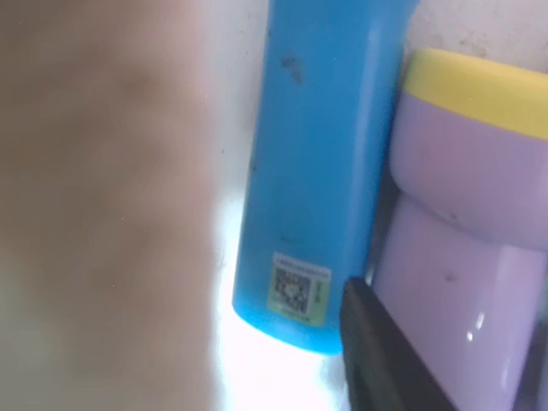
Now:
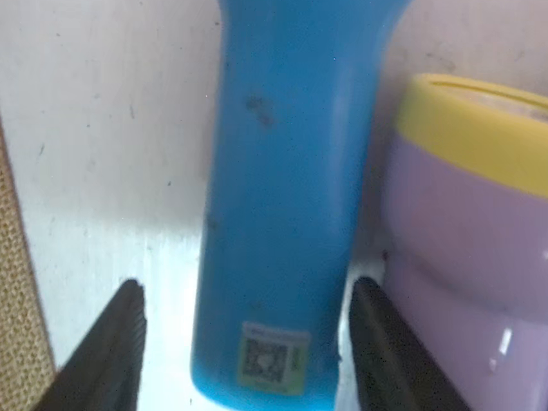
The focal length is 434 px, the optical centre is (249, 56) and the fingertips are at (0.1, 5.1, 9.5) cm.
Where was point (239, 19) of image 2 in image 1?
out of view
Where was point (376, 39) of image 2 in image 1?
[398, 14]
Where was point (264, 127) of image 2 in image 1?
[296, 83]
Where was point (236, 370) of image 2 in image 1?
[267, 296]
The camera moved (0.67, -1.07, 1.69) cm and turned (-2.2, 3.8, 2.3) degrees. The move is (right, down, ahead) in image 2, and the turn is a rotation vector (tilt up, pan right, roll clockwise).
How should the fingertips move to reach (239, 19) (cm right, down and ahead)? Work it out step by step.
In image 1: out of view, so can't triangulate
Estimated depth ≈ 8.8 cm
Right of the camera = (x − centre x) × depth ÷ focal length = (239 − 249) × 8.8 ÷ 434 = -0.2 cm
Down from the camera = (y − centre y) × depth ÷ focal length = (19 − 56) × 8.8 ÷ 434 = -0.8 cm
From the fingertips = (right, down, depth) − fingertips = (-0.2, -0.8, 8.8) − (0.1, 5.1, 9.5) = (-0.3, -5.9, -0.7) cm
Between the fingers? no
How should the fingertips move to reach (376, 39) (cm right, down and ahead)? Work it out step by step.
In image 1: (398, 14)
Lens distortion: small
Corrected for the turn = (398, 14) rotated by (2.2, -3.8, -2.3) degrees = (365, -7)
Shift in y = -7 − 39 = -46 px
Pixels from centre = -7 − 56 = -63 px
Depth = (focal length × move down − pixels from centre × move ahead) ÷ shift = (434 × (-1.07) − (-63) × 1.69) ÷ (-46) = (-464.38 − (-106.47)) ÷ (-46) = -357.91 ÷ (-46) = 7.8 cm
Right of the camera = (x − centre x) × depth ÷ focal length = (376 − 249) × 7.8 ÷ 434 = 2.3 cm
Down from the camera = (y − centre y) × depth ÷ focal length = (39 − 56) × 7.8 ÷ 434 = -0.3 cm
From the fingertips = (right, down, depth) − fingertips = (2.3, -0.3, 7.8) − (0.1, 5.1, 9.5) = (2.2, -5.4, -1.7) cm
Between the fingers? no
